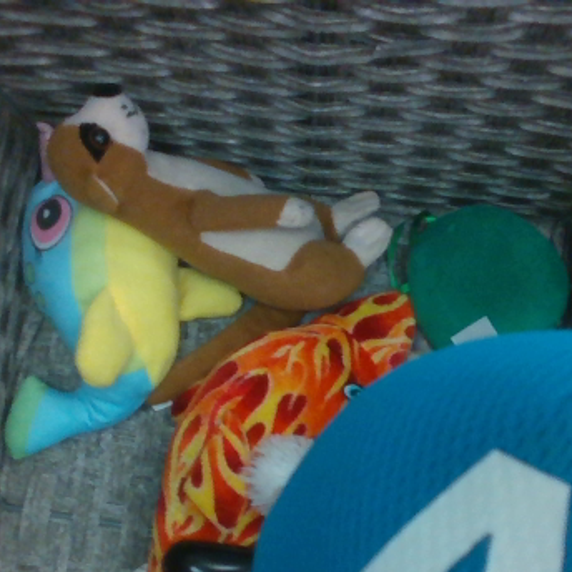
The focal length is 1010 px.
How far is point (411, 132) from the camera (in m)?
0.53
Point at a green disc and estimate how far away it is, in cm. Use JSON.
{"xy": [476, 266], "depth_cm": 60.4}
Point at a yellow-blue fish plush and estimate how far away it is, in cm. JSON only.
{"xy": [105, 316], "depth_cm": 57.2}
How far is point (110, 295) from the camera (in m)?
0.57
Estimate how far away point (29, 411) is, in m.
0.62
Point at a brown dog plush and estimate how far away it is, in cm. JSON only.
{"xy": [195, 210], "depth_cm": 54.5}
